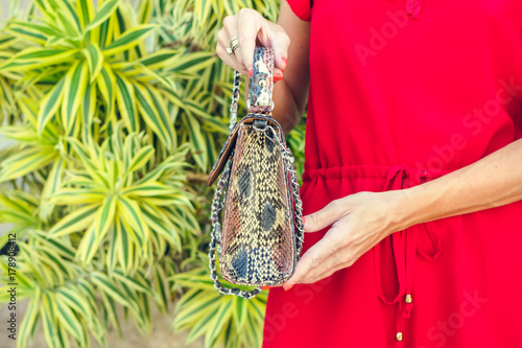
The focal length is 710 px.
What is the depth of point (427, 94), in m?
0.861
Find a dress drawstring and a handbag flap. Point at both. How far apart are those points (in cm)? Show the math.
Dress drawstring: at (403, 252), depth: about 84.8 cm
Handbag flap: at (233, 143), depth: about 77.7 cm
Difference in the image plane: about 23.8 cm
Depth difference = 84.8 - 77.7 = 7.1 cm
Straight-line distance = sqrt(difference in the image plane^2 + depth difference^2) = sqrt(23.8^2 + 7.1^2) = 24.8 cm
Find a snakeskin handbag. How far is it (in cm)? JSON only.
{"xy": [255, 193], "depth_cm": 76.0}
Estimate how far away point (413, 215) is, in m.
0.820
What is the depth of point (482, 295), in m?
0.835
